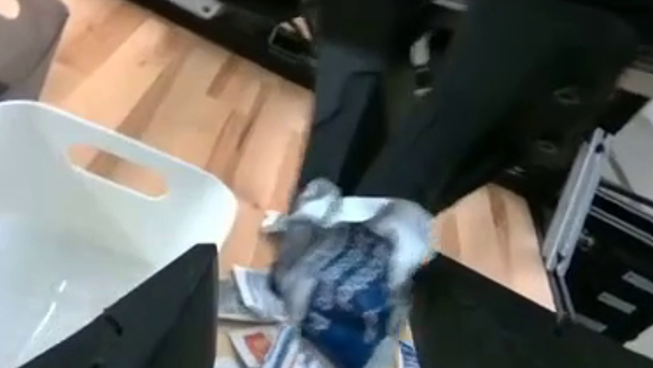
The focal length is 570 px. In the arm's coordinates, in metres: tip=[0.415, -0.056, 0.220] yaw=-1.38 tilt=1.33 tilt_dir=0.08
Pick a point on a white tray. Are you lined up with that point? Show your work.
White tray: pixel (32, 261)
Spot straight below the gripper: (316, 269)
Error right in the image ≈ -0.063 m
Error up in the image ≈ 0.153 m
Image right, in the arm's axes = (cos(yaw), sin(yaw)) = (cos(-1.38), sin(-1.38)) = (0.190, -0.982)
Image up, in the arm's axes = (-sin(yaw), cos(yaw)) = (0.982, 0.190)
Move = error right × image right + error up × image up = -0.063 × (0.190, -0.982) + 0.153 × (0.982, 0.190) = (0.138, 0.091) m
New position = tip + move = (0.415, -0.056) + (0.138, 0.091) = (0.553, 0.035) m
Length of the move = √(0.138² + 0.091²) = 0.165 m
Lined up (within 0.02 m)? 0.165 ≥ 0.02, so no
